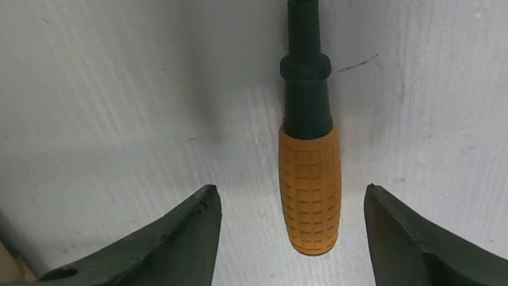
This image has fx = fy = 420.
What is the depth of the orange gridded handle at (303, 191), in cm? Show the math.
True size ~ 2.1 cm
Edges: (281, 193), (340, 190)
Size in pixels = sqrt((340 - 281)**2 + (193 - 190)**2) = 59 px
Distance from the camera = focal length * true size / size in pixels = 420 * 2.1 / 59 = 14.9 cm
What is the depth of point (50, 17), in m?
0.13
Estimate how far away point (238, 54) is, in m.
0.13
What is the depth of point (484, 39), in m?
0.13
